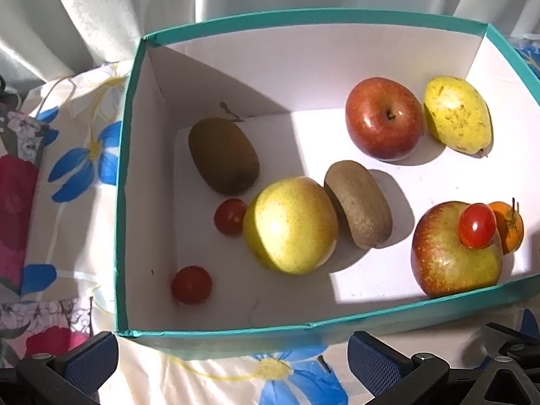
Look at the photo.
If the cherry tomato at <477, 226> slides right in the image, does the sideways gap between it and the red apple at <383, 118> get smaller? no
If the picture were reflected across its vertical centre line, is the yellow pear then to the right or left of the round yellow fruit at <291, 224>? left
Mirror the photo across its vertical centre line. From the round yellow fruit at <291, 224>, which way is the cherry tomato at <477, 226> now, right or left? left
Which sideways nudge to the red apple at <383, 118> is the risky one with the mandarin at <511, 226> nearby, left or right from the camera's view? right
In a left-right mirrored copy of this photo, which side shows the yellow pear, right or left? left
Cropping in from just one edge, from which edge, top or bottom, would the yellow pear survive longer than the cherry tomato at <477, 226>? bottom
